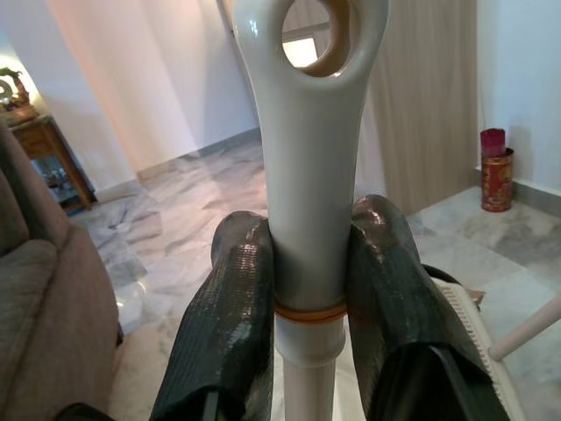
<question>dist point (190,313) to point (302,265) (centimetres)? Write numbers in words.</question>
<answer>Three centimetres.</answer>
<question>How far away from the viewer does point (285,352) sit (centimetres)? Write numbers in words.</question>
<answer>Ten centimetres.</answer>
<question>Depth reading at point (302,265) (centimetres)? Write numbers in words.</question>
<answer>Eight centimetres.</answer>
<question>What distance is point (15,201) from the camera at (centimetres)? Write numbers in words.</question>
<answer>Eighty-seven centimetres.</answer>
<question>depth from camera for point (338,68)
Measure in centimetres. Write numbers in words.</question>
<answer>Seven centimetres.</answer>
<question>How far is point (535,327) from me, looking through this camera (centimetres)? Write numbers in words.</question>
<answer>Forty-three centimetres.</answer>
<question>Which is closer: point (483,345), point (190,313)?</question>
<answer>Point (190,313).</answer>
